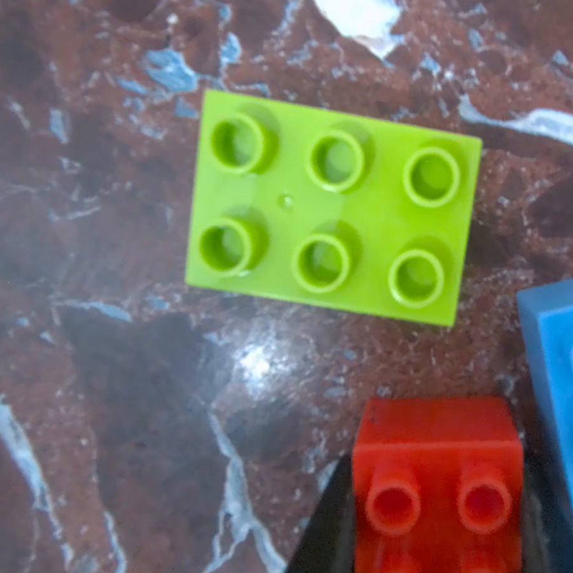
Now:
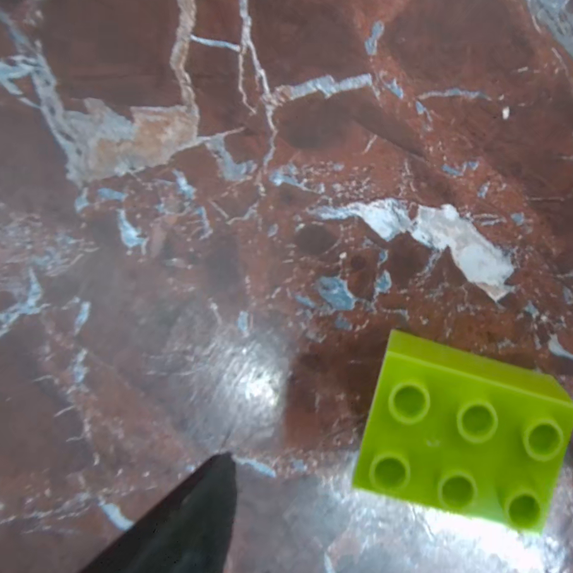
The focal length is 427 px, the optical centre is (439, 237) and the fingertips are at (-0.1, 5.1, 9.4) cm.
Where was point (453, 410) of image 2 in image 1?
[299, 149]
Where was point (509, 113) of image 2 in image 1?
out of view
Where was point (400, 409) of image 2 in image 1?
[223, 155]
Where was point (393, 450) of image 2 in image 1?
[224, 215]
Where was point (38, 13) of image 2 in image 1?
out of view
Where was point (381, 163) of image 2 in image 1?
out of view
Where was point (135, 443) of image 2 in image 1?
out of view
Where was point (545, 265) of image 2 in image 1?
[441, 1]
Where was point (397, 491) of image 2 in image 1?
[239, 275]
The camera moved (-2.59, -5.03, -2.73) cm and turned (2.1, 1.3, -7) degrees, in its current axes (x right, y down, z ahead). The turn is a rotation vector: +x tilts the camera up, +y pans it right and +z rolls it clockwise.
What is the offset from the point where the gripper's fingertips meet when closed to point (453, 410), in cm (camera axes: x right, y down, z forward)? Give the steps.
Match in image 1: (299, 149)
Lens distortion: small
Corrected for the turn = (299, 149) rotated by (-2.1, -1.3, 7) degrees = (300, 148)
Disparity in y = 148 - 410 = -262 px
Pixels from centre = 148 - 237 = -89 px
Depth = (focal length · move down - pixels from centre · move ahead) / disparity = (427 · (-5.03) - (-89) · (-2.73)) / (-262) = (-2147.81 - 242.97) / (-262) = -2390.78 / (-262) = 9.1 cm
Right of the camera ≈ 0.3 cm
Down from the camera ≈ 3.4 cm
Offset = (right, down, depth) - fingertips = (0.3, 3.4, 9.1) - (-0.1, 5.1, 9.4) = (0.4, -1.7, -0.3) cm
Would the fingertips close on that exact spot? maybe
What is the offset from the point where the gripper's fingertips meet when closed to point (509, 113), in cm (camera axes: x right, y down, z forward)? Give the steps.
Match in image 1: out of view, so can't triangulate
Depth by eye ≈ 11.6 cm
Right of the camera ≈ 1.9 cm
Down from the camera ≈ -3.2 cm
Offset = (right, down, depth) - fingertips = (1.9, -3.2, 11.6) - (-0.1, 5.1, 9.4) = (2.0, -8.3, 2.2) cm
Would the fingertips close on that exact spot? no
